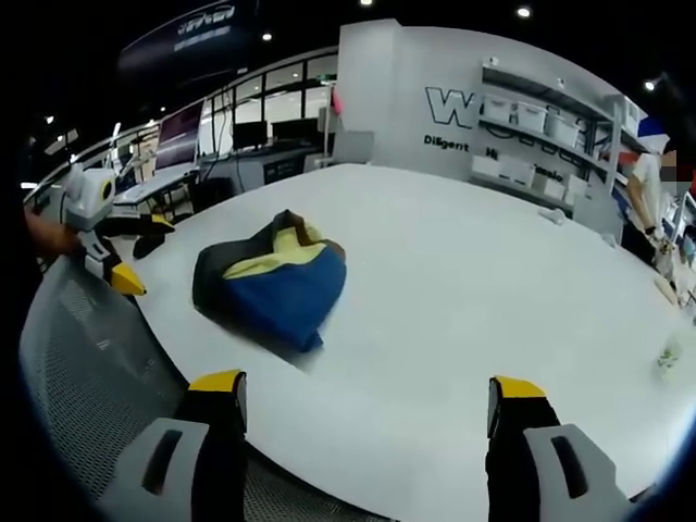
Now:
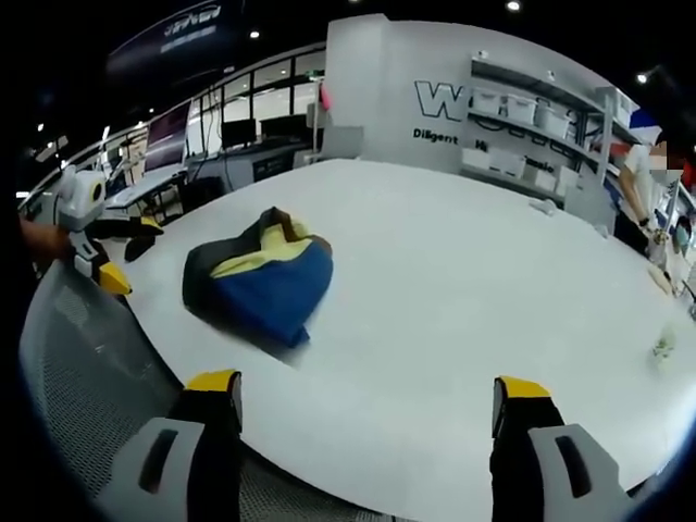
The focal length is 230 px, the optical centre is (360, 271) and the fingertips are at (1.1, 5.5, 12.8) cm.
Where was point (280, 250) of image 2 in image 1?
[293, 254]
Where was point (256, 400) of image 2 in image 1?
[263, 402]
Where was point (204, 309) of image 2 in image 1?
[214, 310]
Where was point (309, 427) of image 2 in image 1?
[318, 431]
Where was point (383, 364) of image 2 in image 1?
[394, 371]
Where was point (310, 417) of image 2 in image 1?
[319, 421]
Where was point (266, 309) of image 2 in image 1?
[278, 312]
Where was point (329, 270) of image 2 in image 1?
[342, 275]
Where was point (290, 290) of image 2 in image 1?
[303, 294]
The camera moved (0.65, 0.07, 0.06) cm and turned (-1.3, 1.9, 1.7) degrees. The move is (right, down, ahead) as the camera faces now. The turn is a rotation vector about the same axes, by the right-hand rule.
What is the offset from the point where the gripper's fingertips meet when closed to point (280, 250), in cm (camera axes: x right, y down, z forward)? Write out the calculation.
Match in image 1: (293, 254)
Lens distortion: small
Without the rotation = (293, 254) rotated by (1.3, -1.9, -1.7) degrees = (284, 251)
Shift in x = 284 - 280 = 4 px, too small to triangulate
Estimated depth ~ 28.1 cm
Right of the camera ~ -10.3 cm
Down from the camera ~ -2.7 cm
Offset = (right, down, depth) - fingertips = (-10.3, -2.7, 28.1) - (1.1, 5.5, 12.8) = (-11.4, -8.2, 15.3) cm
Between the fingers? no
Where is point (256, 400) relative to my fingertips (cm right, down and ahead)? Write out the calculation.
Match in image 1: (263, 402)
Lens distortion: too large to triangulate
Estimated depth ~ 16.0 cm
Right of the camera ~ -9.0 cm
Down from the camera ~ 11.1 cm
Offset = (right, down, depth) - fingertips = (-9.0, 11.1, 16.0) - (1.1, 5.5, 12.8) = (-10.1, 5.6, 3.2) cm
Between the fingers? no
